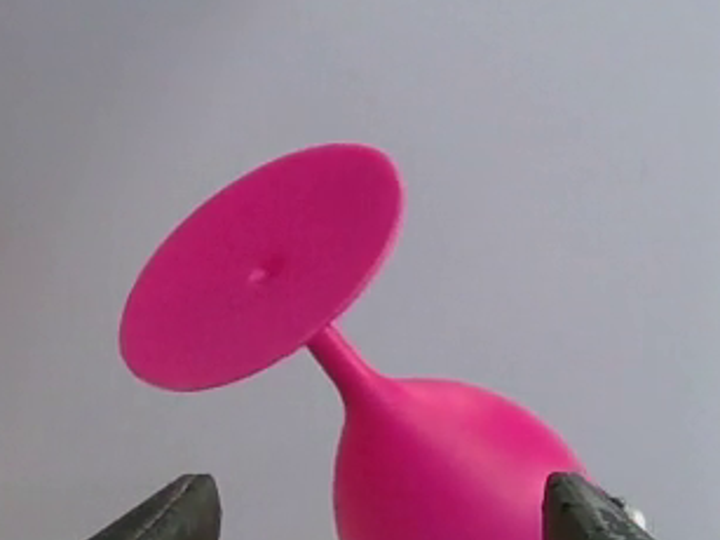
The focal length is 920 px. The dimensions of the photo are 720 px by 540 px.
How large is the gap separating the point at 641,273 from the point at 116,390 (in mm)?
453

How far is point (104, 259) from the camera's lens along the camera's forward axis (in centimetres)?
77.9

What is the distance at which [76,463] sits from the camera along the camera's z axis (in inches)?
30.09

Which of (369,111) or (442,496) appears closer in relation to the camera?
(442,496)

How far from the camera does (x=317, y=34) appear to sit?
0.788m

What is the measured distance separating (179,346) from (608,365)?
615 mm

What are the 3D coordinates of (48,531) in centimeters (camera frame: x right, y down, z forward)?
(-25.8, 21.7, 76.1)

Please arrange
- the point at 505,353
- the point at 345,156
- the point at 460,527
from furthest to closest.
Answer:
1. the point at 505,353
2. the point at 460,527
3. the point at 345,156

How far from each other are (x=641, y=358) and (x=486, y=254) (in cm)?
15.9

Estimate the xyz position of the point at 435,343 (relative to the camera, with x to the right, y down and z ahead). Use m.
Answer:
(0.064, 0.063, 0.768)

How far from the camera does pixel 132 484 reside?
0.760 meters

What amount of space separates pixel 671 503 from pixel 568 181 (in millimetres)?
289

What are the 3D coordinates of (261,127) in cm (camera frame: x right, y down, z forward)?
(-8.1, -11.8, 78.4)

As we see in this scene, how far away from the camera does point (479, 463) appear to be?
0.248 meters

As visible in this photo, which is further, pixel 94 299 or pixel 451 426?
pixel 94 299

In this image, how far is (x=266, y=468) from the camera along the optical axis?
752mm

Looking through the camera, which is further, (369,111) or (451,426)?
(369,111)

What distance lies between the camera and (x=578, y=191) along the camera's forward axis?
773 mm

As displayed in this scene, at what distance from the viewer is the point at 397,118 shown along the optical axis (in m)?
0.781

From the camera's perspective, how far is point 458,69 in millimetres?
782

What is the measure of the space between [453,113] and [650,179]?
0.582ft

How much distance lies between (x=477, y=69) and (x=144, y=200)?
0.986 ft

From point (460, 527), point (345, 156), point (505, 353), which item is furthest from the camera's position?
point (505, 353)
